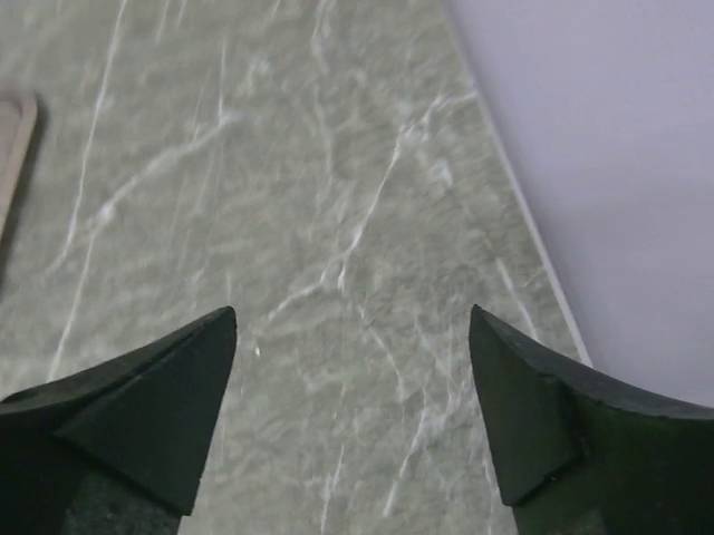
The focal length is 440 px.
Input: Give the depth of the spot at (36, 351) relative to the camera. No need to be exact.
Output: 34 cm.
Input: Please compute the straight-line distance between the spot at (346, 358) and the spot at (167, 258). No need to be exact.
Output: 18 cm.
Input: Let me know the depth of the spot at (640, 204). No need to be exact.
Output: 31 cm.
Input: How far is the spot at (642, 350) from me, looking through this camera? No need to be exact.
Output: 34 cm.
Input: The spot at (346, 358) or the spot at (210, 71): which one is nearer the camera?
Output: The spot at (346, 358).
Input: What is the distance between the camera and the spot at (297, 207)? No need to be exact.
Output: 40 cm.
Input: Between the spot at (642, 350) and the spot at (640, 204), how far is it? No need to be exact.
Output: 12 cm.
